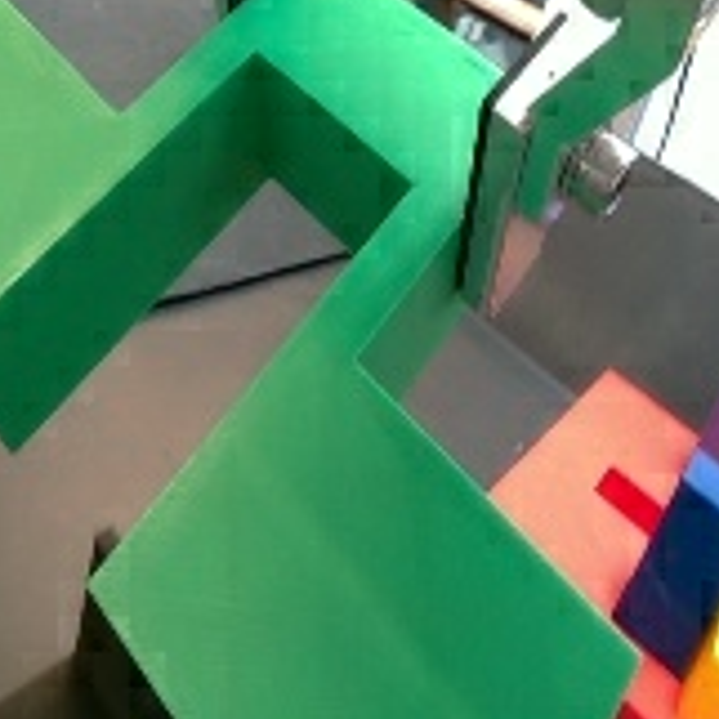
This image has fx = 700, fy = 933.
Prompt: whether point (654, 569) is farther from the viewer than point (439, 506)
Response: yes

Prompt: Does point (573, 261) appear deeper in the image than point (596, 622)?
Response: yes

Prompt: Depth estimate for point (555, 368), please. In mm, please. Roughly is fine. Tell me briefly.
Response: That's 570 mm.

